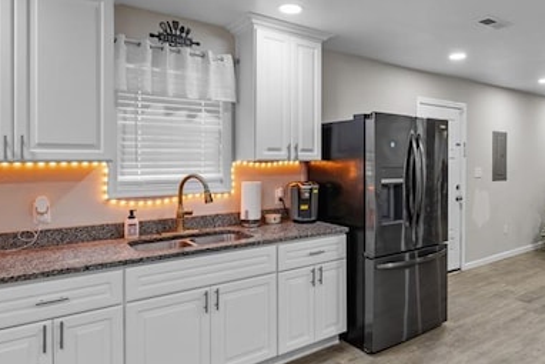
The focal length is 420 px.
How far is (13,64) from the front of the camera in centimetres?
242

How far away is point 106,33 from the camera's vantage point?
265cm

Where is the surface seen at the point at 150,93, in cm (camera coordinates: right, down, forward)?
(-83, -62, 308)

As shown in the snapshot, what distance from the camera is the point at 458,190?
5155 millimetres

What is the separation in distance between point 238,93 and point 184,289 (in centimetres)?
157

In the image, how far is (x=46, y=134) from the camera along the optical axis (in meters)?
2.52

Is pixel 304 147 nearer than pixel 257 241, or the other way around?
pixel 257 241

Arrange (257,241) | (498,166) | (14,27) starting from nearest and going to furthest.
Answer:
1. (14,27)
2. (257,241)
3. (498,166)

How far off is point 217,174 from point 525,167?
16.8ft

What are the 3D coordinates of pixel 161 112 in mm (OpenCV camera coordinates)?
(-779, -514, 3189)

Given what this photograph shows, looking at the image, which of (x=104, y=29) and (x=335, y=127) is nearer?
(x=104, y=29)

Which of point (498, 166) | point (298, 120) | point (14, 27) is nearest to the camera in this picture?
point (14, 27)

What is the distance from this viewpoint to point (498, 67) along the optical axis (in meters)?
4.42

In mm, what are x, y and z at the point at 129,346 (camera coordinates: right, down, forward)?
(-752, 882, 2451)

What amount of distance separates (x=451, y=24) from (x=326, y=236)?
1.92 m

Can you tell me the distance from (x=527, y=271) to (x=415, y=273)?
2.80 meters

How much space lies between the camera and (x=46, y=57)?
250 cm

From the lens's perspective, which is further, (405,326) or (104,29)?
(405,326)

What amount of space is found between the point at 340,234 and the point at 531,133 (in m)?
4.71

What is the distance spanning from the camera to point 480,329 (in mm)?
3495

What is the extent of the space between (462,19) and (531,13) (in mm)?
475

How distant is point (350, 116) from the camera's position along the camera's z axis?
164 inches

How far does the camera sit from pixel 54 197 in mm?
2850
